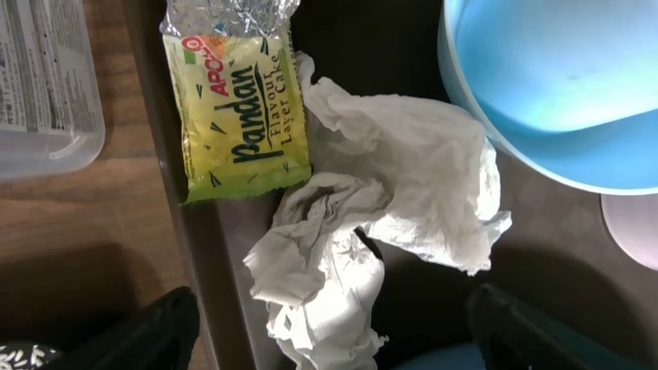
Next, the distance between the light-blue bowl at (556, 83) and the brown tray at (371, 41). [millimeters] 77 mm
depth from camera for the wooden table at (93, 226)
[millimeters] 157 mm
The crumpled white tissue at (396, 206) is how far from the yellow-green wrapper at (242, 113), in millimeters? 76 mm
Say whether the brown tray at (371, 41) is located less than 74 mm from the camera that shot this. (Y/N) N
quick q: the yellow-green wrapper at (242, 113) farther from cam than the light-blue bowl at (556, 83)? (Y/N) Y
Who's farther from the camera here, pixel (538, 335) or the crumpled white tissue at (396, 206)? the crumpled white tissue at (396, 206)
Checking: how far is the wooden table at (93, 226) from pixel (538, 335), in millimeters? 180 mm
